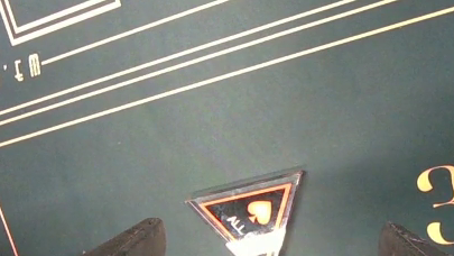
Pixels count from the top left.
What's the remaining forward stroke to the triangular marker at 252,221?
2.5 inches

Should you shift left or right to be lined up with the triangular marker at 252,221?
left

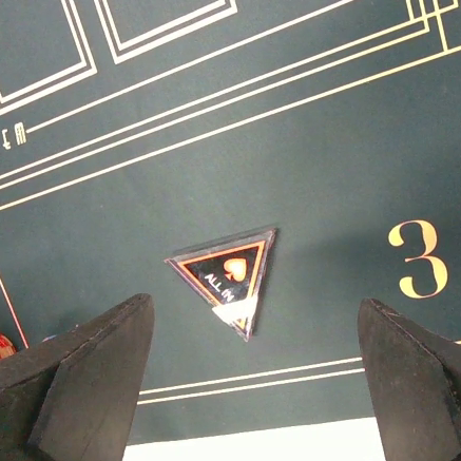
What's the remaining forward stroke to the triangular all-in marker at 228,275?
2.6 inches

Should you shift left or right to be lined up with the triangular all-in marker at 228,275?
left

